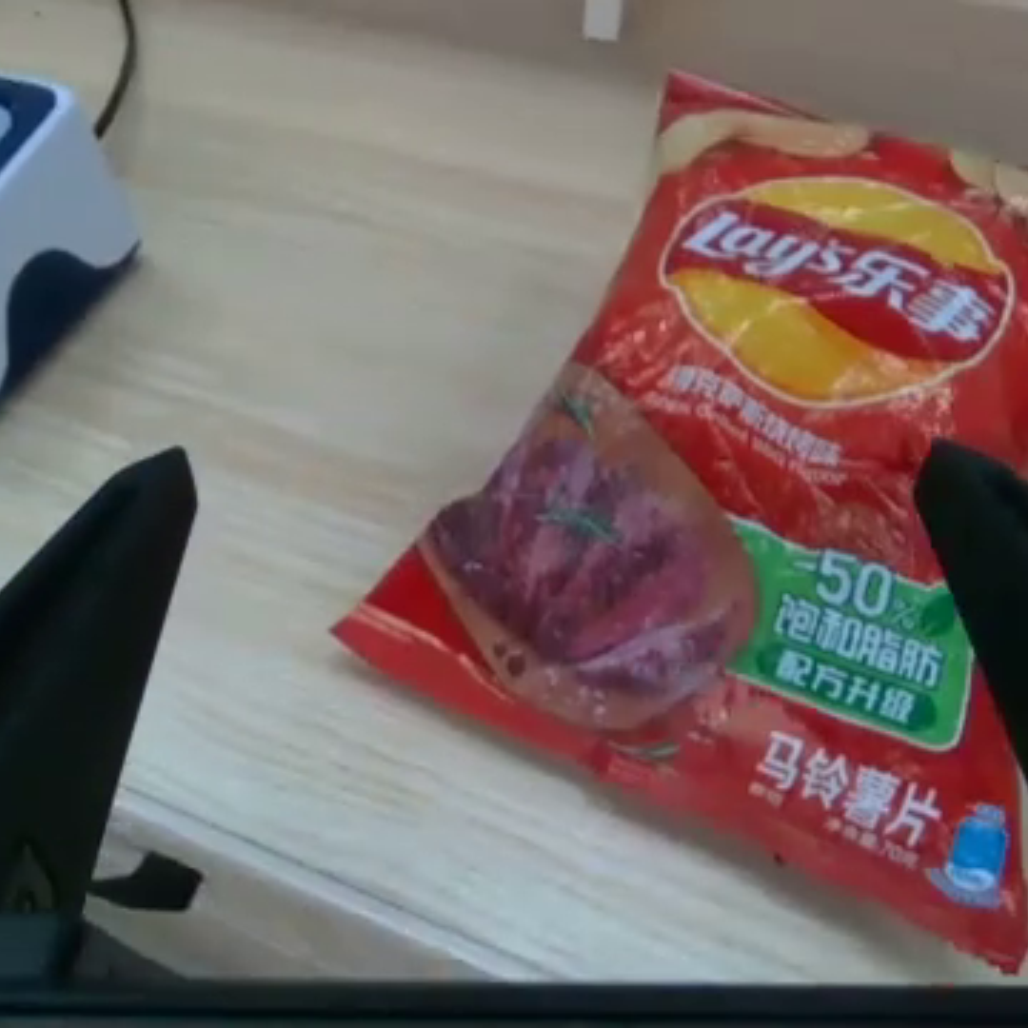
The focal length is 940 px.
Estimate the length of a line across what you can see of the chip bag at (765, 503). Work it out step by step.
Physical size ≈ 19.1 cm
Edges: (676, 806), (876, 132)
Apparent size = √((876 − 676)² + (806 − 132)²) = 703 px
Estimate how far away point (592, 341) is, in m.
0.238
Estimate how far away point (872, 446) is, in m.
0.215
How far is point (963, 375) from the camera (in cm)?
21.8
